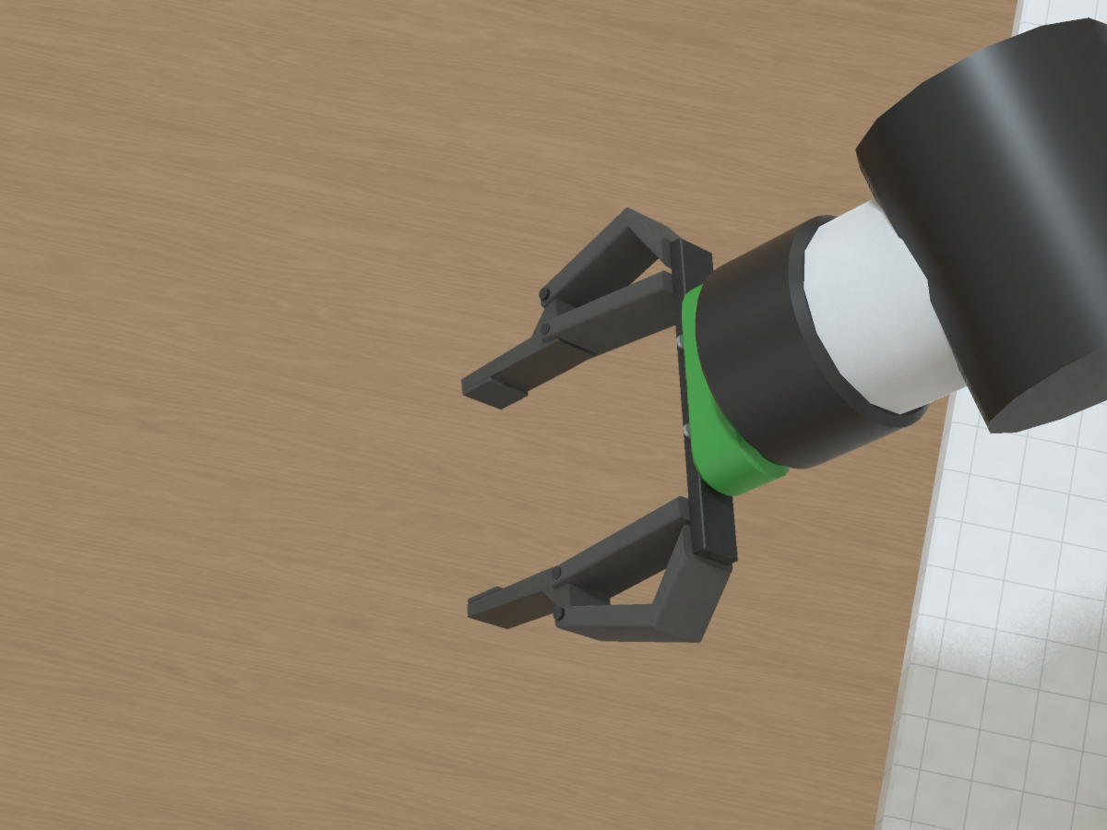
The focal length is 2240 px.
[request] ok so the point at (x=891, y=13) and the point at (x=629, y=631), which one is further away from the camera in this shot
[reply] the point at (x=891, y=13)
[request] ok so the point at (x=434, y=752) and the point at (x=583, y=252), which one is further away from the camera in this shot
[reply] the point at (x=434, y=752)
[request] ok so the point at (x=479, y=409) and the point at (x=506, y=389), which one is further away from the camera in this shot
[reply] the point at (x=479, y=409)
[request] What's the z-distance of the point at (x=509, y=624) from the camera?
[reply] around 82.1 cm
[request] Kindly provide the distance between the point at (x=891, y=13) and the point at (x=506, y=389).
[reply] around 110.8 cm
